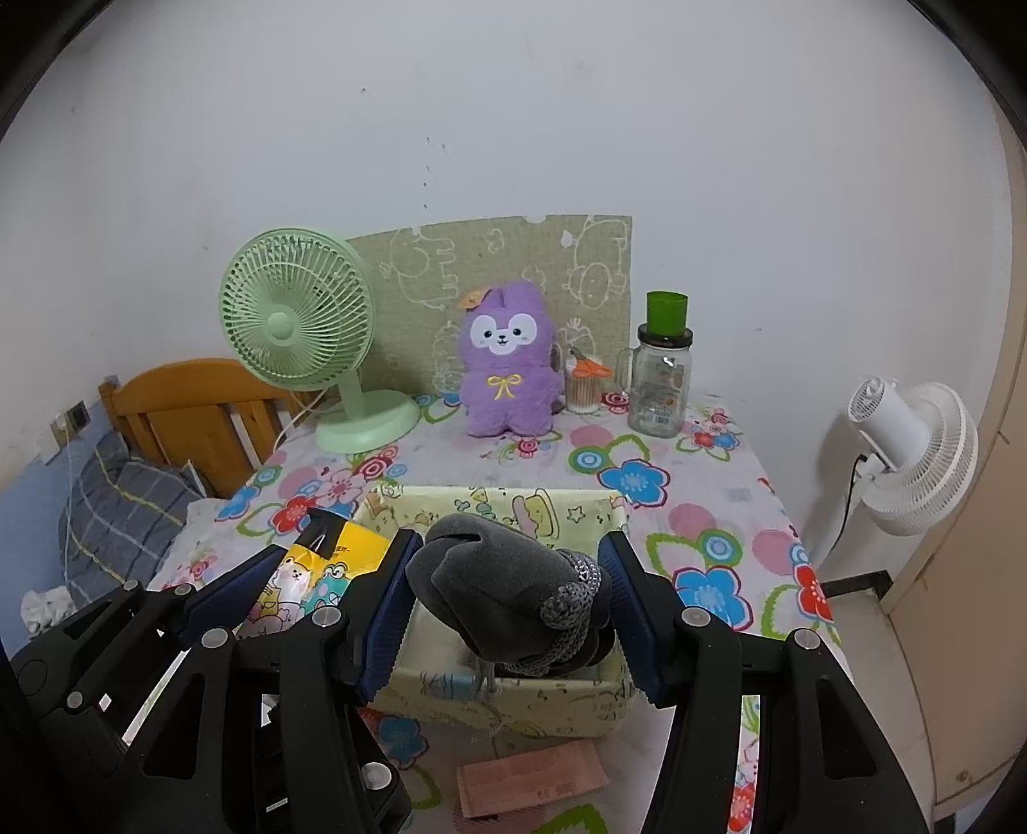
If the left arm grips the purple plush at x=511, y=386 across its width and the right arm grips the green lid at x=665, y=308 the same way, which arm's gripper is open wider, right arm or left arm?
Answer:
left arm
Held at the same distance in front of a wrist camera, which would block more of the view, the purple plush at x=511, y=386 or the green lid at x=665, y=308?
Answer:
the purple plush
